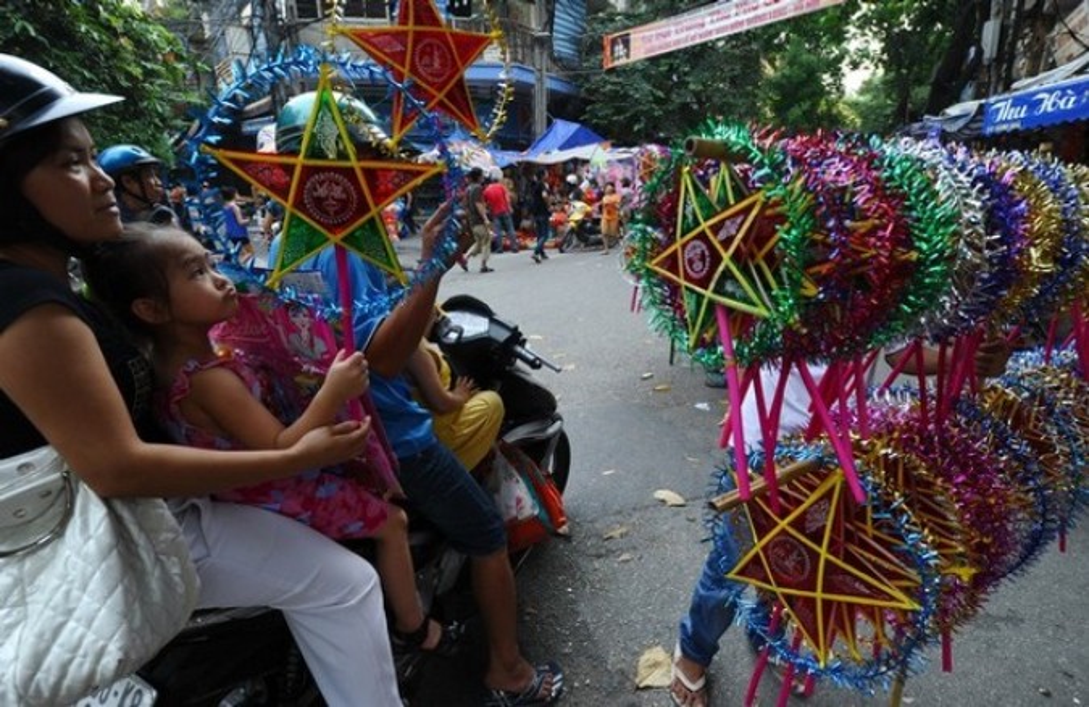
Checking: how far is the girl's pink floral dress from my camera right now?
1.4 m
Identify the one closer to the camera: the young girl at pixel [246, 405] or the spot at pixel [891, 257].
the spot at pixel [891, 257]
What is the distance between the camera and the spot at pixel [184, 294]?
1.3 m
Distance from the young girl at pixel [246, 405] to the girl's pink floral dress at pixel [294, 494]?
0.2 m
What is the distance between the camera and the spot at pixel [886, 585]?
1.2 m
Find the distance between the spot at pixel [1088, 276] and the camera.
1.3 m
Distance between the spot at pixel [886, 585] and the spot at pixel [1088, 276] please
0.6 m
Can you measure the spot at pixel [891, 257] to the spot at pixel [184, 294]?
1.1 m
